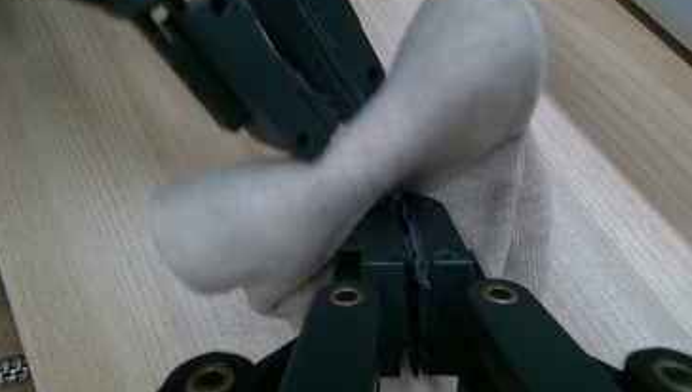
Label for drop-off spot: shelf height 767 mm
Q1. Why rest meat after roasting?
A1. Resting lets the juices settle back through the meat so less runs out when it is carved.

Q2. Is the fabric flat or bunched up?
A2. The fabric is bunched and folded over rather than lying flat.

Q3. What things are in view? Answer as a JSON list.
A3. ["pale ribbed fabric item", "black gripper in the foreground", "black gripper at the top", "light wood-grain surface"]

Q4. Tell me if the sock @ column 438, row 94 is beyond 0.1 meters from the camera. (yes/no)
A4. No

Q5. Need the closer of the point at column 624, row 274 and the point at column 151, row 153 to the camera.
A5. point at column 624, row 274

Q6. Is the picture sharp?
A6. No, the picture is somewhat soft, with blur on parts of the fabric.

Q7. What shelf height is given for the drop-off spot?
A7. The shelf height given is 767 mm.

Q8. the depth at the point at column 324, row 86 (m)? Just the number.
A8. 0.086

Q9. The point at column 88, row 107 and the sock @ column 438, row 94: distance (m)? Just the number.
A9. 0.130

